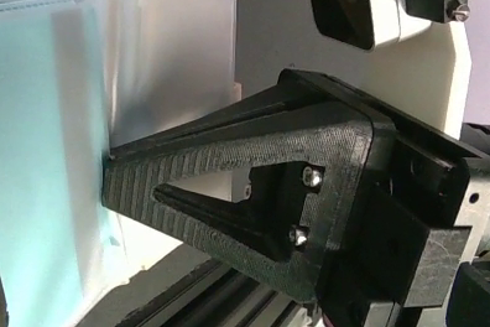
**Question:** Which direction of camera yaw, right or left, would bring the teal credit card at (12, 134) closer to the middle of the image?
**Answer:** left

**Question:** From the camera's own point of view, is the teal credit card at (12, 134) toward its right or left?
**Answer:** left

